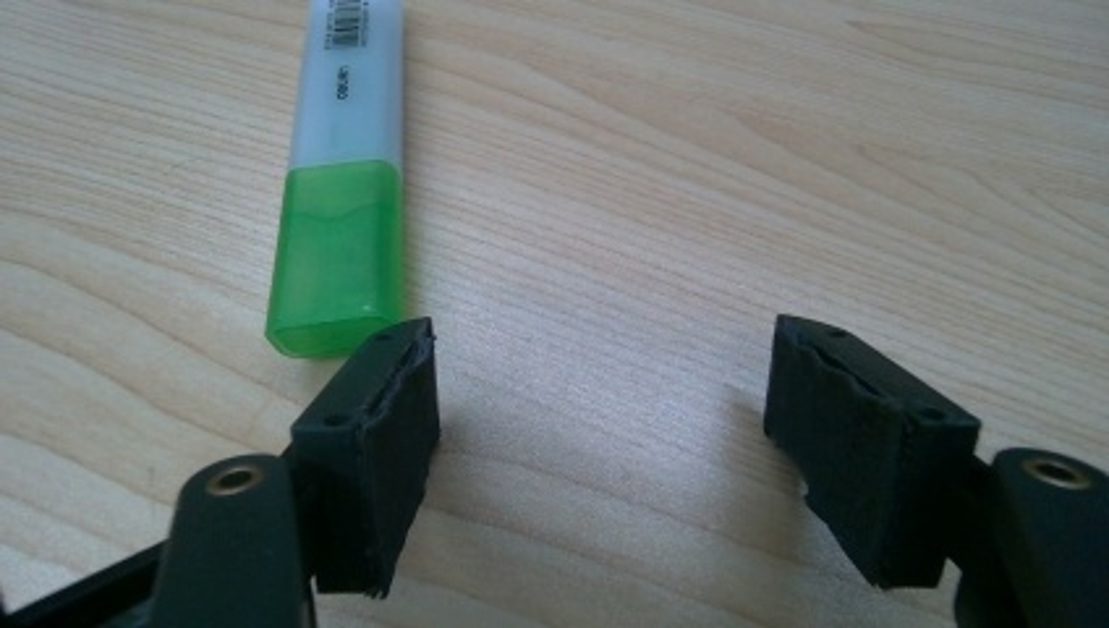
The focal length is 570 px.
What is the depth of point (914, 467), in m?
0.063
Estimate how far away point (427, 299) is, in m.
0.123
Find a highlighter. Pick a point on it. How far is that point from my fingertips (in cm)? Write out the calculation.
Where the fingertips would meet: at (598, 346), depth ≈ 11.2 cm
Highlighter: at (336, 289), depth ≈ 10.5 cm
Forward = object depth − fingertip depth = 10.5 − 11.2 = -0.7 cm
Right of the fingertips ≈ -4.9 cm
Down from the fingertips ≈ -1.1 cm
Total distance = √(forward² + right² + down²) = √((-0.7)² + (-4.9)² + (-1.1)²) = 5.1 cm
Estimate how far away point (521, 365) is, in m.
0.115
